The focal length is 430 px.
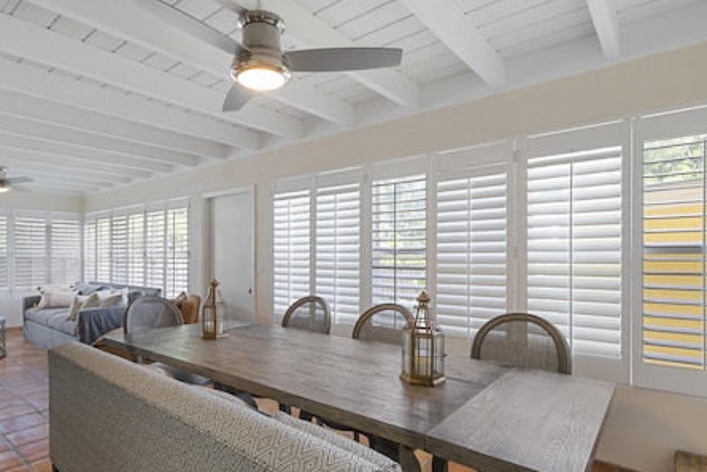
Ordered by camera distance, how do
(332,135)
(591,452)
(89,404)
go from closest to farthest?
(591,452)
(89,404)
(332,135)

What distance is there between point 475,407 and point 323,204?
2.66 m

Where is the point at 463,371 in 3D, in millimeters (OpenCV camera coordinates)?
(455, 576, 1834)

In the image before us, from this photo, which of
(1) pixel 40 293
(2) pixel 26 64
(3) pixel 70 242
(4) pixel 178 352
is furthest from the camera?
(3) pixel 70 242

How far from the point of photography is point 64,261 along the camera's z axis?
279 inches

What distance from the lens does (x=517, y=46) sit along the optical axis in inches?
108

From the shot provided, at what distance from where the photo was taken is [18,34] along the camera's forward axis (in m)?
2.10

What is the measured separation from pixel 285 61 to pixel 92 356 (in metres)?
1.43

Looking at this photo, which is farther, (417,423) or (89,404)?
(89,404)

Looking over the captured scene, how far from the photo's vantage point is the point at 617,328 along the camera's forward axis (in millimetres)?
2477

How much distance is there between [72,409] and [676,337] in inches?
114

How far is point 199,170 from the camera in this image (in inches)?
202

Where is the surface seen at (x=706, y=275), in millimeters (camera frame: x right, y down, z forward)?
(1689, 201, 2241)

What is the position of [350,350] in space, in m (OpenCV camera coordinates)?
(-0.02, 0.59, 2.17)

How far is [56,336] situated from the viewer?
4699 millimetres

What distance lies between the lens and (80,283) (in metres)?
6.72

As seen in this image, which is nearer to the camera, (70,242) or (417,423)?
(417,423)

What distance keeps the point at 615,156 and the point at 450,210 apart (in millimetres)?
981

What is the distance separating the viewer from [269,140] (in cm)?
431

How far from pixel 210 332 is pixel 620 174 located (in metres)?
2.45

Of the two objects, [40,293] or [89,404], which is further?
[40,293]

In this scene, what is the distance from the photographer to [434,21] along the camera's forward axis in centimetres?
212

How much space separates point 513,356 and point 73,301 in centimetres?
540
